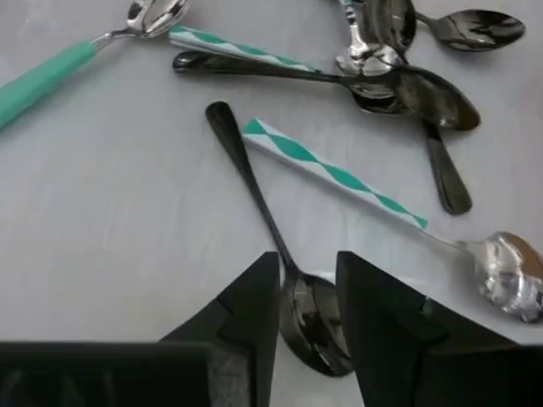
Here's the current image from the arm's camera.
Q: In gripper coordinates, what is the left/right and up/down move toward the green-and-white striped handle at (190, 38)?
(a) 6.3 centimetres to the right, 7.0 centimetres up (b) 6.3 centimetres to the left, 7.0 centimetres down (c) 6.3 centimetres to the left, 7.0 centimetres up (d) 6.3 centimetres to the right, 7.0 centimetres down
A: (c)
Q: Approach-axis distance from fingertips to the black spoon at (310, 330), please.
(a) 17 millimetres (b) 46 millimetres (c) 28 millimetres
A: (b)
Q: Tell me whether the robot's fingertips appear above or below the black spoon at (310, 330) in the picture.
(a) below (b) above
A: (b)
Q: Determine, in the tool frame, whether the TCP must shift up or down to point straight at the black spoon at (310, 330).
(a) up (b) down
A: (b)
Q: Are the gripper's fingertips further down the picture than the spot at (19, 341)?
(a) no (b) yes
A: (a)
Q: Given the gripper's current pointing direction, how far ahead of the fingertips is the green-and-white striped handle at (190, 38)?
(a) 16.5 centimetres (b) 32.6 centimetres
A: (a)
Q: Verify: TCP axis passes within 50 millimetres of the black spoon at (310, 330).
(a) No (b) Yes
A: (a)
